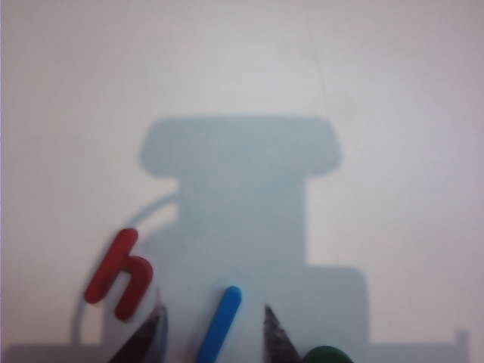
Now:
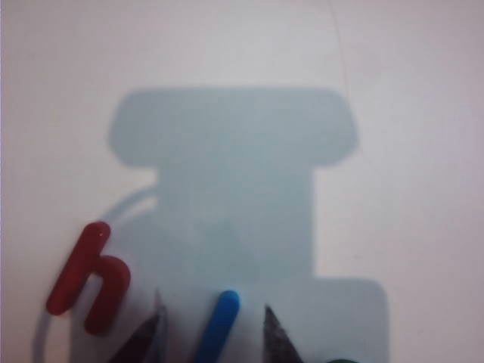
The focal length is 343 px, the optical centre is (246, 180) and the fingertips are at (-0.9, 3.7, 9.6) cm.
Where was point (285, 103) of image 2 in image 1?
[281, 128]
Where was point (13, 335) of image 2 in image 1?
[55, 321]
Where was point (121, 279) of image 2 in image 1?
[145, 275]
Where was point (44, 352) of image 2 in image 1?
[80, 336]
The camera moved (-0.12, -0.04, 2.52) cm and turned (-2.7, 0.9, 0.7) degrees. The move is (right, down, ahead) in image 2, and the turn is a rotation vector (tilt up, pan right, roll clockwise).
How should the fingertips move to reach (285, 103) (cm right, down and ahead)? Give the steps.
Match in image 1: (281, 128)
Lens distortion: small
Corrected for the turn = (281, 128) rotated by (2.7, -0.9, -0.7) degrees = (275, 111)
Shift in x = 275 - 285 = -10 px
Pixels from centre = 275 - 246 = 29 px
Depth = (focal length · move right - pixels from centre · move ahead) / shift = (343 · (-0.12) - 29 · 2.52) / (-10) = (-41.16 - 73.08) / (-10) = -114.24 / (-10) = 11.4 cm
Right of the camera = (x - centre x) · depth / focal length = (285 - 246) · 11.4 / 343 = 1.3 cm
Down from the camera = (y - centre y) · depth / focal length = (103 - 180) · 11.4 / 343 = -2.6 cm
From the fingertips = (right, down, depth) - fingertips = (1.3, -2.6, 11.4) - (-0.9, 3.7, 9.6) = (2.2, -6.3, 1.8) cm
Would the fingertips close on that exact spot? no
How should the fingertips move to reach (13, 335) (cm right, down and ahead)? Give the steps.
Match in image 1: (55, 321)
Lens distortion: small
Corrected for the turn = (55, 321) rotated by (2.7, -0.9, -0.7) degrees = (53, 306)
Shift in x = 53 - 13 = 40 px
Pixels from centre = 53 - 246 = -193 px
Depth = (focal length · move right - pixels from centre · move ahead) / shift = (343 · (-0.12) - (-193) · 2.52) / 40 = (-41.16 - (-486.36)) / 40 = 445.2 / 40 = 11.1 cm
Right of the camera = (x - centre x) · depth / focal length = (13 - 246) · 11.1 / 343 = -7.5 cm
Down from the camera = (y - centre y) · depth / focal length = (335 - 180) · 11.1 / 343 = 5.0 cm
From the fingertips = (right, down, depth) - fingertips = (-7.5, 5.0, 11.1) - (-0.9, 3.7, 9.6) = (-6.6, 1.3, 1.5) cm
Would the fingertips close on that exact spot? no
